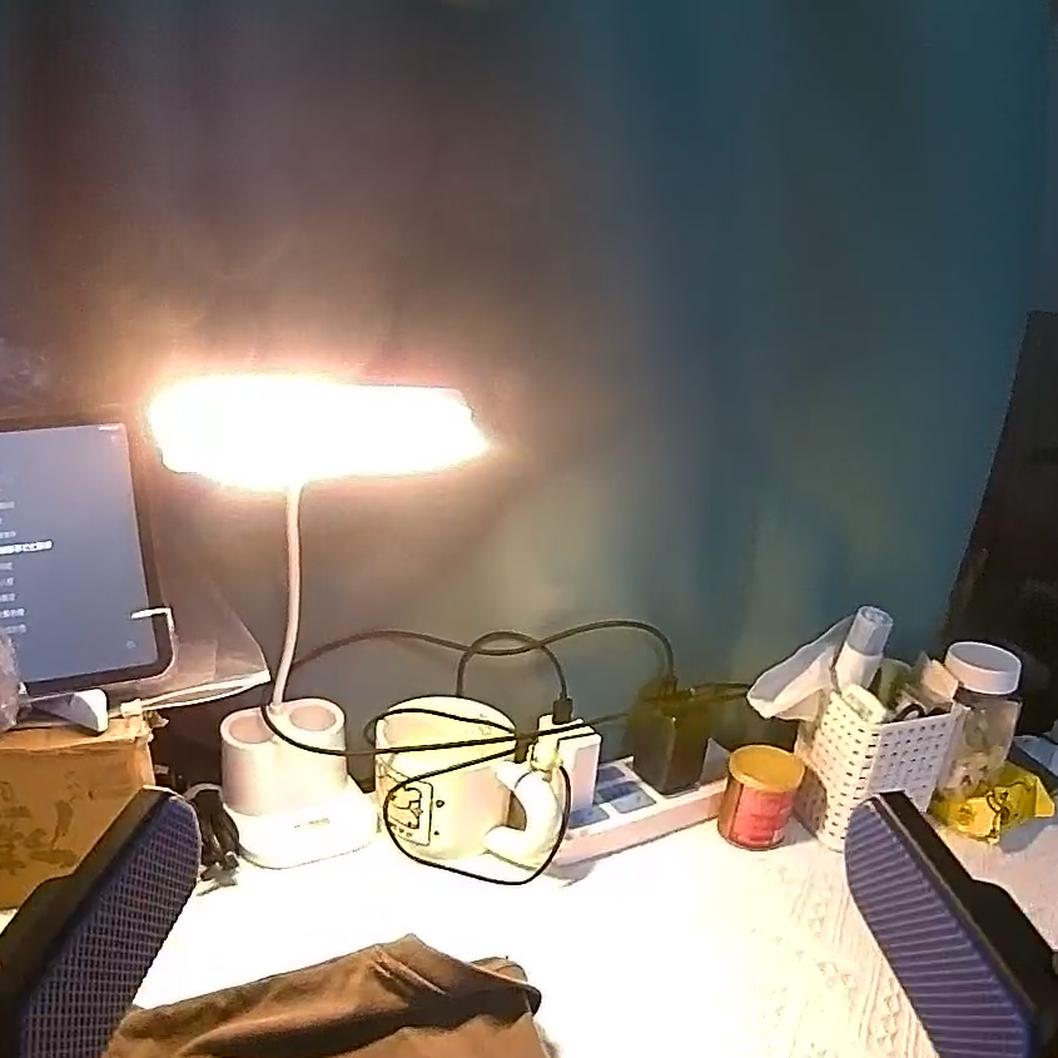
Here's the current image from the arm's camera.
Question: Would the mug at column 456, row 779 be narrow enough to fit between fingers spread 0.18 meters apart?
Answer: yes

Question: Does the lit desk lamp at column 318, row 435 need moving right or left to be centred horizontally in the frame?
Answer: right

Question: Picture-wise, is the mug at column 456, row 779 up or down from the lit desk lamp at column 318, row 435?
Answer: down

